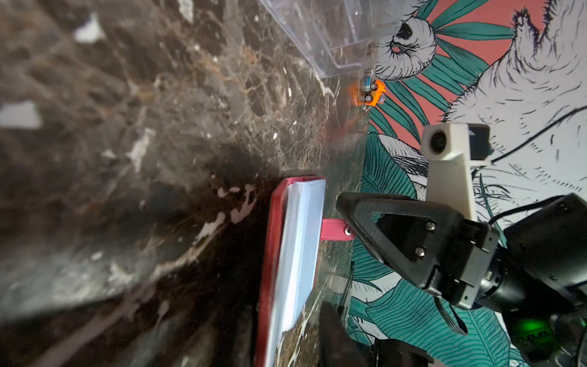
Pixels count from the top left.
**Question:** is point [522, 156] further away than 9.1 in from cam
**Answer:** Yes.

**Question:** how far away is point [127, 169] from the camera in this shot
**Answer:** Depth: 2.3 in.

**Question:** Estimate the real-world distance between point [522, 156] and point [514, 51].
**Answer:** 8.9 in

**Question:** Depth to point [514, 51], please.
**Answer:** 22.4 in, roughly.

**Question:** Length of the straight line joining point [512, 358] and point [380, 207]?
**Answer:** Somewhere around 28.2 in.

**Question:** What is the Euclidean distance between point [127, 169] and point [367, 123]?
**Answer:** 22.5 in or so.

